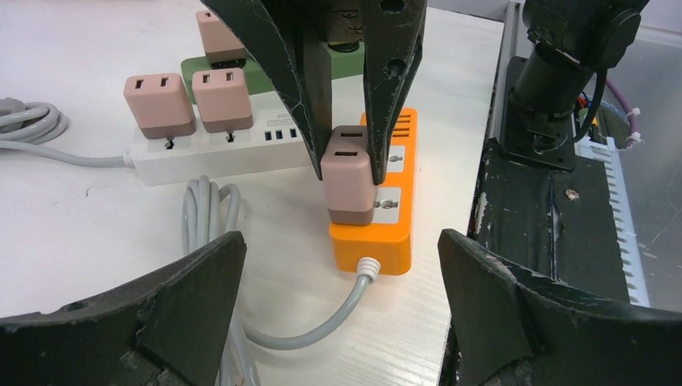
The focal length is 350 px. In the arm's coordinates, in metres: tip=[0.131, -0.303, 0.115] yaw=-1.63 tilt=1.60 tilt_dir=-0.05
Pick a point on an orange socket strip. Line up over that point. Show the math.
Orange socket strip: at (375, 240)
Where the gripper would land: (340, 303)
Gap right in the image ≈ 0.019 m
Gap up in the image ≈ 0.024 m
Image right, in the arm's axes = (cos(yaw), sin(yaw)) = (cos(-1.63), sin(-1.63)) = (-0.059, -0.998)
Image up, in the arm's axes = (-sin(yaw), cos(yaw)) = (0.998, -0.059)
Move = gap right · image right + gap up · image up = 0.019 · (-0.059, -0.998) + 0.024 · (0.998, -0.059) = (0.023, -0.020) m
Target = tip + move = (0.131, -0.303) + (0.023, -0.020) = (0.154, -0.323) m
Length of the move = √(0.023² + (-0.020)²) = 0.030 m
Lined up to begin with (within 0.02 m)? 0.030 ≥ 0.02, so no
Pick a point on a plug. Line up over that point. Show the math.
Plug: at (154, 92)
Where the gripper would land: (340, 303)
Gap right in the image ≈ -0.142 m
Gap up in the image ≈ 0.144 m
Image right, in the arm's axes = (cos(yaw), sin(yaw)) = (cos(-1.63), sin(-1.63)) = (-0.059, -0.998)
Image up, in the arm's axes = (-sin(yaw), cos(yaw)) = (0.998, -0.059)
Move = gap right · image right + gap up · image up = -0.142 · (-0.059, -0.998) + 0.144 · (0.998, -0.059) = (0.152, 0.133) m
Target = tip + move = (0.131, -0.303) + (0.152, 0.133) = (0.283, -0.170) m
Length of the move = √(0.152² + 0.133²) = 0.202 m
Lined up to begin with (within 0.02 m)? 0.202 ≥ 0.02, so no
